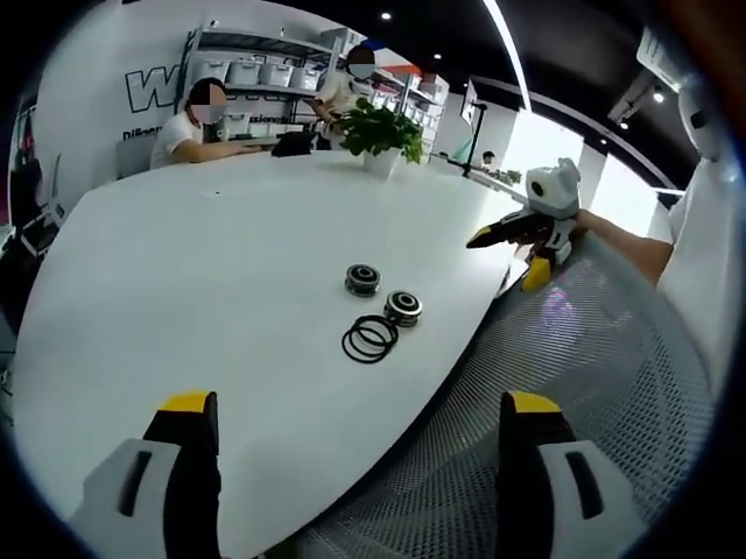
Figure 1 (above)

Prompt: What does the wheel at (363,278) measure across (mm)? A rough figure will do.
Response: Roughly 40 millimetres

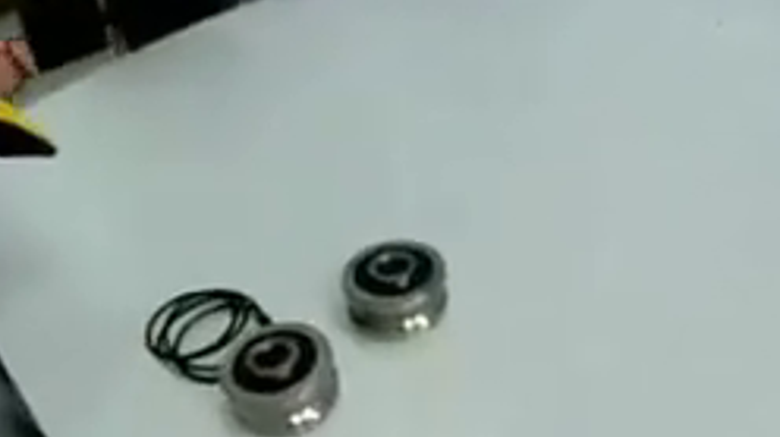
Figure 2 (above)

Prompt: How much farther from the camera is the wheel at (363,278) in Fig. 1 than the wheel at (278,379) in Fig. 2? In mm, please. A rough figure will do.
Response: 65 millimetres

